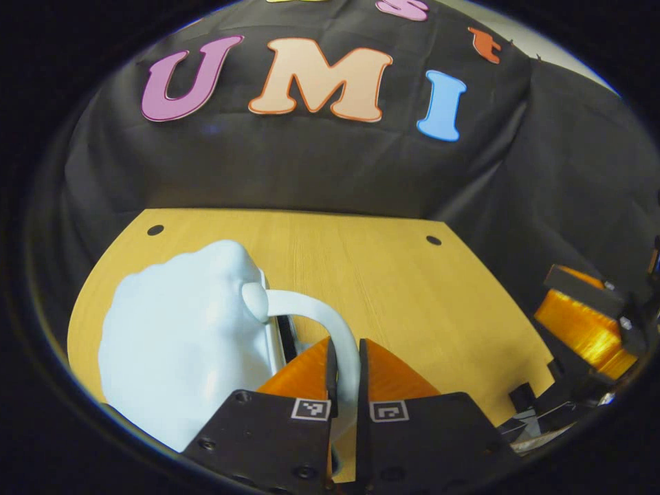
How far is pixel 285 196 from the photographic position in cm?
60.8

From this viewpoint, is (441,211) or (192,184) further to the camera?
(441,211)

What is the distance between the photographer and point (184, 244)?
0.491 metres

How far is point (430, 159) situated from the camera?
588mm

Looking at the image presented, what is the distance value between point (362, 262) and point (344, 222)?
0.208m

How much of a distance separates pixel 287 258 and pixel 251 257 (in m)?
0.085

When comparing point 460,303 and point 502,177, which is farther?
point 502,177

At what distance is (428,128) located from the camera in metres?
0.517

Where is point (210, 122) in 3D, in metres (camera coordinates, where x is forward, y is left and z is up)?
(0.406, 0.309, 0.351)

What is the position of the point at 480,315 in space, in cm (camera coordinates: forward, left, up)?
(40.2, -34.5, -17.9)

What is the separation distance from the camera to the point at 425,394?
0.067 meters

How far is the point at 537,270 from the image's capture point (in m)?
0.619

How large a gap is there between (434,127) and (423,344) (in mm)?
655

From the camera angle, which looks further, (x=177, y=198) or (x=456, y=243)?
(x=456, y=243)

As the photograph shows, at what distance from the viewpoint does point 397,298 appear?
0.436 metres

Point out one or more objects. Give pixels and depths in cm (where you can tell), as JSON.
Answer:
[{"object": "suitcase", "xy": [181, 344]}, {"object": "wooden tabletop", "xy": [394, 289], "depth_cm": 46.1}]

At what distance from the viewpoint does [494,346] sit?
1.065ft

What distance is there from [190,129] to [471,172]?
0.904 metres
